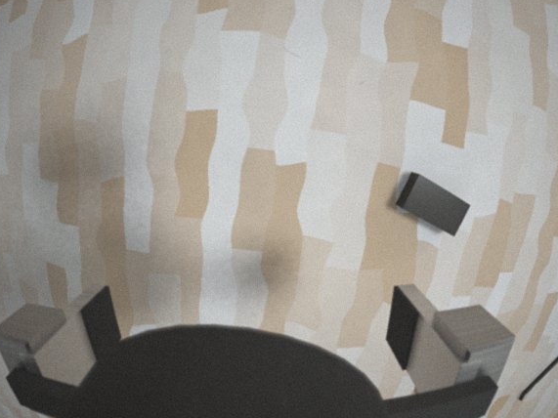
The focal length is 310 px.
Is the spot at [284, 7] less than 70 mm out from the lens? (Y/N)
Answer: N
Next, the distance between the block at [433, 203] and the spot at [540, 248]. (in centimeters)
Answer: Roughly 11.9 cm in a straight line.
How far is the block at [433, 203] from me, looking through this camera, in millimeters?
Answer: 159 mm, roughly.
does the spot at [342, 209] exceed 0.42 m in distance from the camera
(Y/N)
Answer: N
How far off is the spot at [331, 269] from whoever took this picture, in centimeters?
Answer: Around 18.1 cm.
